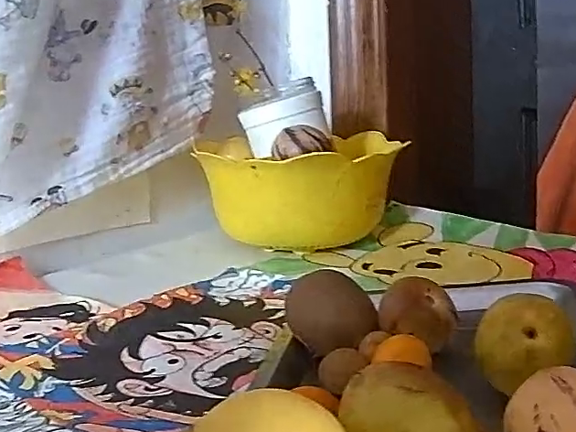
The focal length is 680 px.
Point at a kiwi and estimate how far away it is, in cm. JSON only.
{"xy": [330, 311], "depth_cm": 40.1}
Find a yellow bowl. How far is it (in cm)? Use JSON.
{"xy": [298, 195], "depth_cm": 60.3}
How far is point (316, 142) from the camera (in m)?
0.581
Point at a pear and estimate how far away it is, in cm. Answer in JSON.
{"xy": [524, 343], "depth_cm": 31.2}
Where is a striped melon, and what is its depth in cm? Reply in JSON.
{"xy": [563, 421], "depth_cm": 23.9}
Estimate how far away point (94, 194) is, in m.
0.643
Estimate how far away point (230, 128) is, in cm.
73.7
